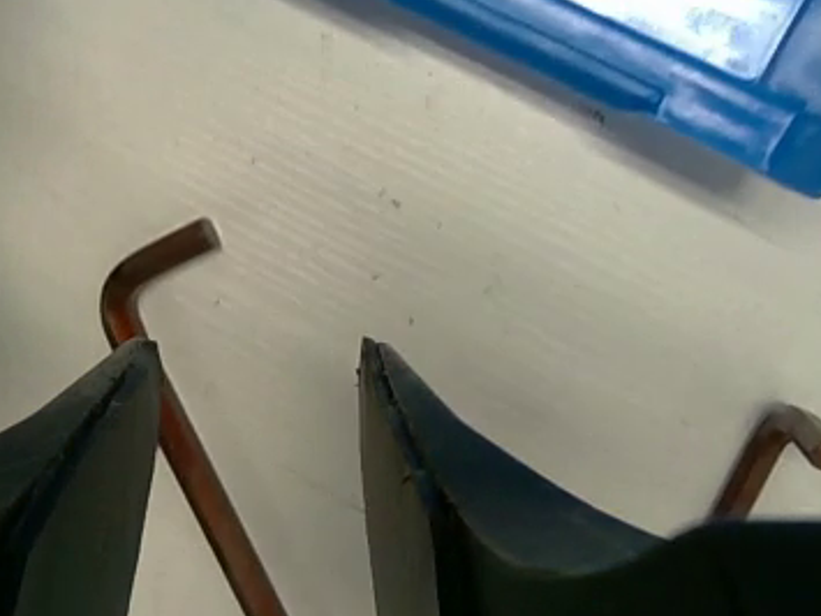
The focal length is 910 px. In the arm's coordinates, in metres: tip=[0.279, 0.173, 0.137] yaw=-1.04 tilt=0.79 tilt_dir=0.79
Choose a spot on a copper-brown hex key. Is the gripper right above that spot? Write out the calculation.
Copper-brown hex key: at (186, 455)
Going straight down, the gripper lands at: (379, 263)
Offset right in the image ≈ -0.059 m
Offset up in the image ≈ -0.064 m
Image right, in the arm's axes = (cos(yaw), sin(yaw)) = (cos(-1.04), sin(-1.04)) = (0.506, -0.862)
Image up, in the arm's axes = (-sin(yaw), cos(yaw)) = (0.862, 0.506)
Move = offset right × image right + offset up × image up = -0.059 × (0.506, -0.862) + (-0.064) × (0.862, 0.506) = (-0.085, 0.018) m
Goal = tip + move = (0.279, 0.173) + (-0.085, 0.018) = (0.194, 0.191) m
Distance to move = √((-0.085)² + 0.018²) = 0.087 m
Lined up (within 0.02 m)? 0.087 ≥ 0.02, so no
